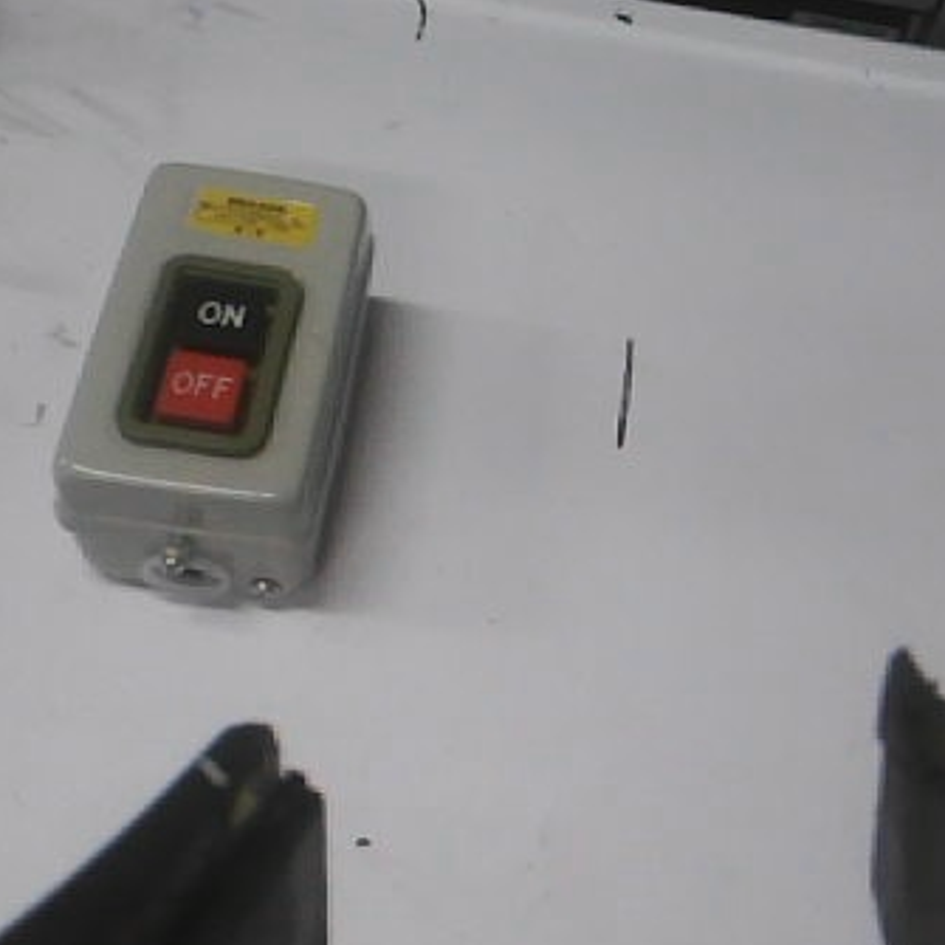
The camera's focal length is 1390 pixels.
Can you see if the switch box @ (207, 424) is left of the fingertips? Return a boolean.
True
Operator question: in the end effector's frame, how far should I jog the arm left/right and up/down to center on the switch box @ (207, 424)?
8.4 centimetres to the left, then 3.5 centimetres down.
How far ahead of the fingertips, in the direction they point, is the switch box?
19.1 centimetres.
